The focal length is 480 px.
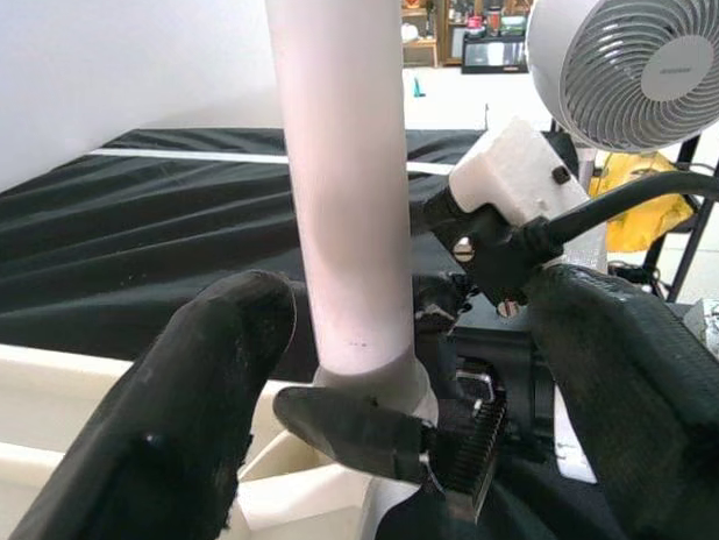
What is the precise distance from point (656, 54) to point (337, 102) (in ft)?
1.587

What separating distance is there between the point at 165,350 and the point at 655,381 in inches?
2.59

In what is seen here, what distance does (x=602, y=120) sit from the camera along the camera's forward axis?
0.531 metres

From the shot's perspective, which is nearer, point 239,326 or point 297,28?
point 239,326

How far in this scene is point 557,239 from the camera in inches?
4.24

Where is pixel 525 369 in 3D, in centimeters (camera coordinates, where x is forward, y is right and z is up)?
(13.2, 4.7, -2.8)

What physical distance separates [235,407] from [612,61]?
1.827 feet

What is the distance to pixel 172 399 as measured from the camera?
6.0 cm

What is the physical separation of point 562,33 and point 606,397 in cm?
55.6

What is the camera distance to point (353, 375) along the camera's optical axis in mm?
173

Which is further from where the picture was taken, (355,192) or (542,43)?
(542,43)

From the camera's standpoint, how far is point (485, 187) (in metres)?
0.114

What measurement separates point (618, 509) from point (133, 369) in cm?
7.2

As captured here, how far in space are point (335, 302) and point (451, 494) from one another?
0.231 feet

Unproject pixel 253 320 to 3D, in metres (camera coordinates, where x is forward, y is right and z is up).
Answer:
(0.082, -0.018, -0.009)

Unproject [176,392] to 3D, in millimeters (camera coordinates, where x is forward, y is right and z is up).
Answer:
(61, -23, -16)

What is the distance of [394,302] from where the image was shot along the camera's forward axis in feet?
0.547

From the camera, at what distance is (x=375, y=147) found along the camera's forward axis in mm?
142

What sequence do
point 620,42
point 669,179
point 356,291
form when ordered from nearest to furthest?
point 669,179
point 356,291
point 620,42

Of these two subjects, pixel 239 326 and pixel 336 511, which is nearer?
pixel 239 326

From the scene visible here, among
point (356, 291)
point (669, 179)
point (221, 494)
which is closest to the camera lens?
point (221, 494)

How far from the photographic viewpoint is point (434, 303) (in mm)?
202

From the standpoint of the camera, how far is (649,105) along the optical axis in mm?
499
